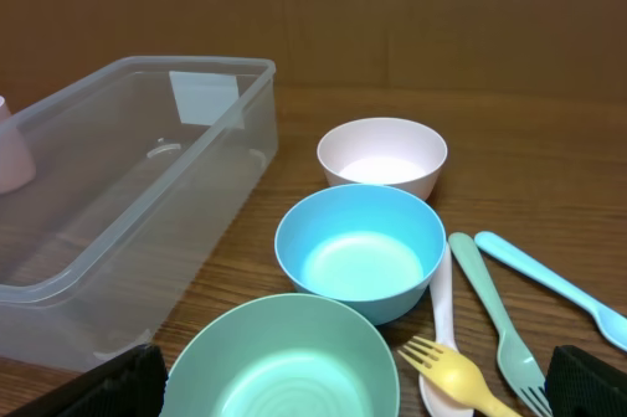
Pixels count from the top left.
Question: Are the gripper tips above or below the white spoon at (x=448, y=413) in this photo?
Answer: Above

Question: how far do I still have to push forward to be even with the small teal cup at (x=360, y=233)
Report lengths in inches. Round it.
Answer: 9in

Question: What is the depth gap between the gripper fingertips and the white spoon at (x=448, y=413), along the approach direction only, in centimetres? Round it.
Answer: 8cm

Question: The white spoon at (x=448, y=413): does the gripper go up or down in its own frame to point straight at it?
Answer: Down

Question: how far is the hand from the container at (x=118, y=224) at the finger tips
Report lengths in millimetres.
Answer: 180mm

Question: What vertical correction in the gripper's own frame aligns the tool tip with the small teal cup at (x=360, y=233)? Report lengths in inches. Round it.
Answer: 3in down

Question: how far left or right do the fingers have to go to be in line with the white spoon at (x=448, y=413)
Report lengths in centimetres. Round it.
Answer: 5cm right

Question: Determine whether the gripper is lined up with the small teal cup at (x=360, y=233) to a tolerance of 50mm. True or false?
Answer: False

